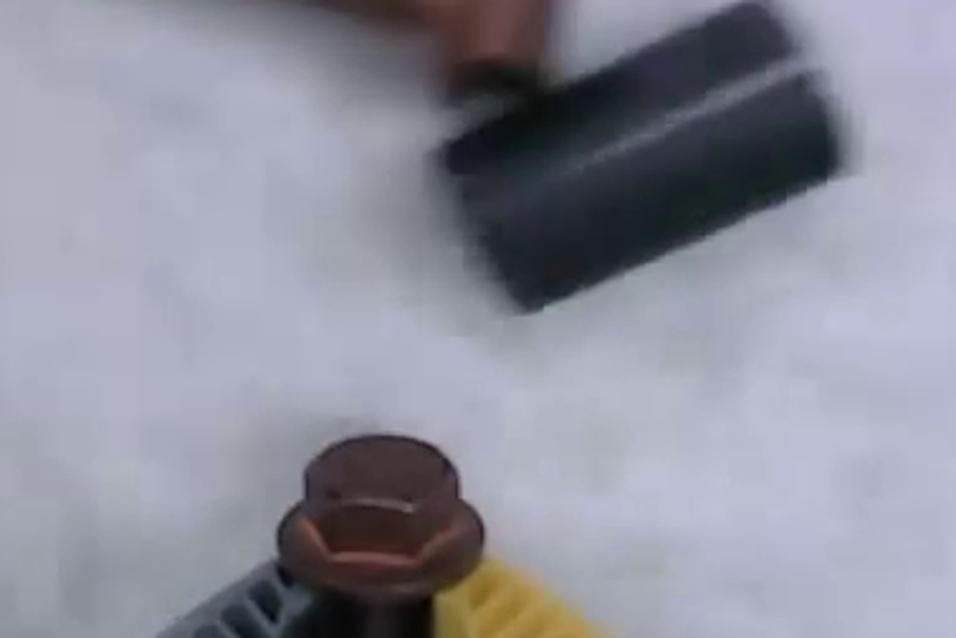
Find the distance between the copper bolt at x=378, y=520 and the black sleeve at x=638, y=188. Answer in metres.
0.044 m
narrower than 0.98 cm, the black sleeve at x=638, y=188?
no
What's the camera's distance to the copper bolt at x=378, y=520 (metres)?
0.118 m
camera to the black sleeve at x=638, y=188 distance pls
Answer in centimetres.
11.9 cm
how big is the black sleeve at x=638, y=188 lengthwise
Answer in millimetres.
38 mm
